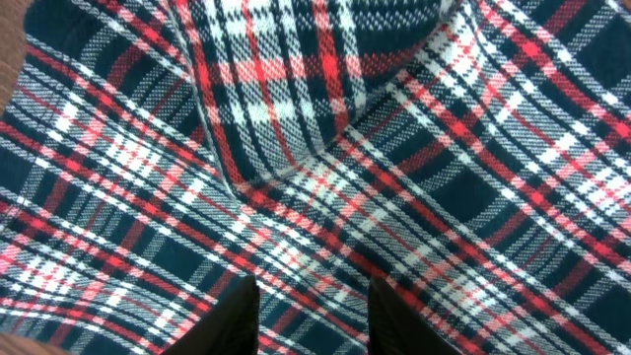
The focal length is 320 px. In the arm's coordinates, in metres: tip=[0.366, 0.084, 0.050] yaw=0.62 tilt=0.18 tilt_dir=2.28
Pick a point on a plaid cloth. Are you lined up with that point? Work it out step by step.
Plaid cloth: pixel (314, 144)
Spot straight below the gripper: (316, 219)
Error right in the image ~ -0.002 m
Error up in the image ~ 0.041 m
Image right, in the arm's axes = (cos(yaw), sin(yaw)) = (cos(0.62), sin(0.62)) = (0.814, 0.581)
Image up, in the arm's axes = (-sin(yaw), cos(yaw)) = (-0.581, 0.814)
Move = error right * image right + error up * image up = -0.002 * (0.814, 0.581) + 0.041 * (-0.581, 0.814) = (-0.025, 0.032) m
Target = tip + move = (0.366, 0.084) + (-0.025, 0.032) = (0.341, 0.116) m
Length of the move = sqrt((-0.025)**2 + 0.032**2) = 0.041 m
Lined up (within 0.02 m)? 0.041 >= 0.02, so no
